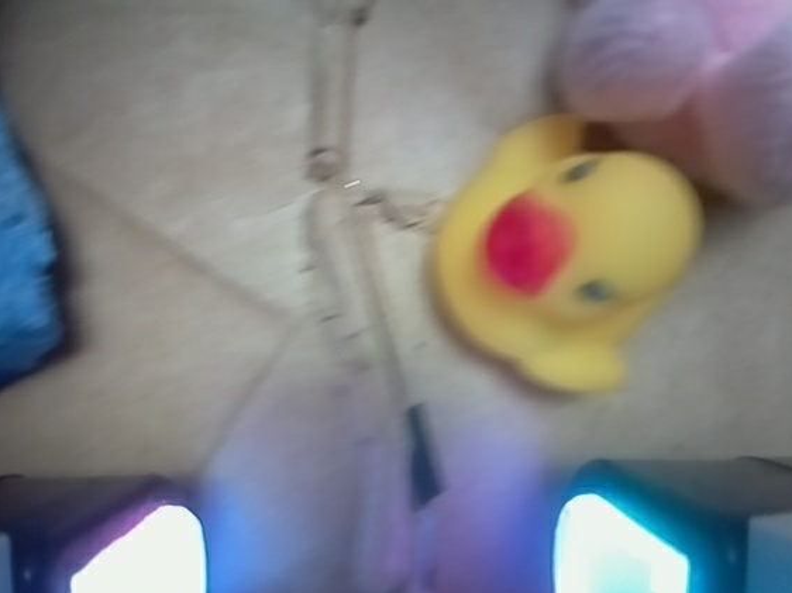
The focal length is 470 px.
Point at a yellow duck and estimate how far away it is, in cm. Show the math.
Position in the image: (564, 242)
Edges: (501, 357), (615, 152)
Span in pixels = sqrt((615 - 501)**2 + (357 - 152)**2) = 235 px
Physical span ~ 2.8 cm
Depth = focal length * physical span / span in pixels = 470 * 2.8 / 235 = 5.6 cm
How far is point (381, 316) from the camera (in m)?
0.065
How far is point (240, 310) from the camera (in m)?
0.064
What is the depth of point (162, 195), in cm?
6.4
